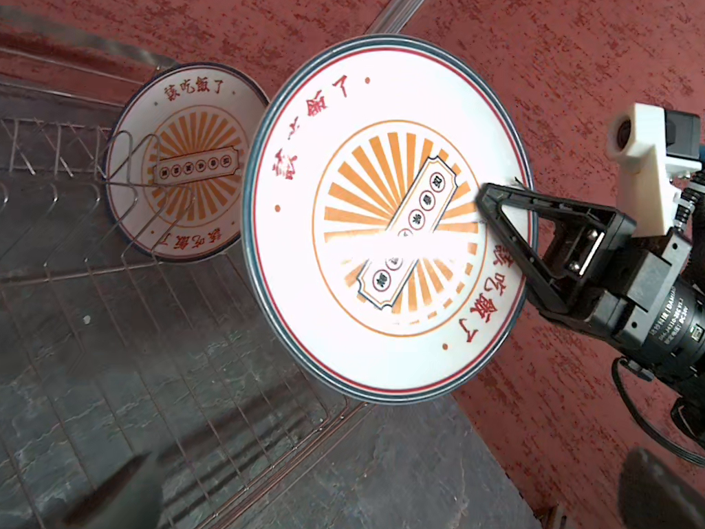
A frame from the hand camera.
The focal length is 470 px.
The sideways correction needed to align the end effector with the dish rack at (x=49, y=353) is 9.4 inches to the left.
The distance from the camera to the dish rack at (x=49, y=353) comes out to 13.0 inches.
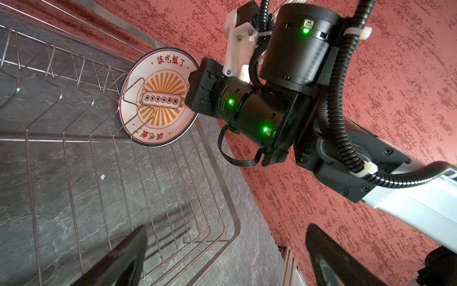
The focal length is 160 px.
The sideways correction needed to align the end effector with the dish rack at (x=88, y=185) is 7.9 inches to the left.
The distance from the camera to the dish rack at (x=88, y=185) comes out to 9.2 inches.
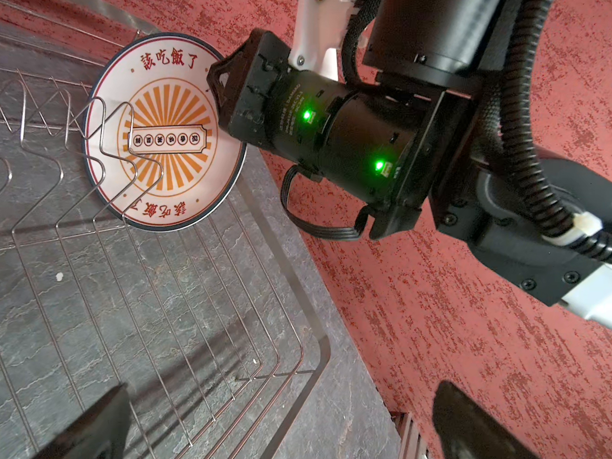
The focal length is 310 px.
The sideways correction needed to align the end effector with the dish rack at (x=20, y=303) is 7.8 inches to the left.
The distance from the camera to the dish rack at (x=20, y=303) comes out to 9.3 inches.
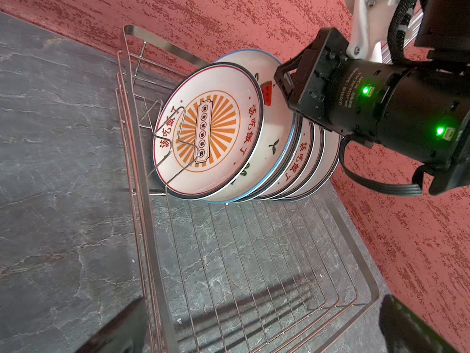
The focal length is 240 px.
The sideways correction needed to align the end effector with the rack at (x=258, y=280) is 0.2 inches to the left.
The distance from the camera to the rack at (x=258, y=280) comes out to 14.1 inches.
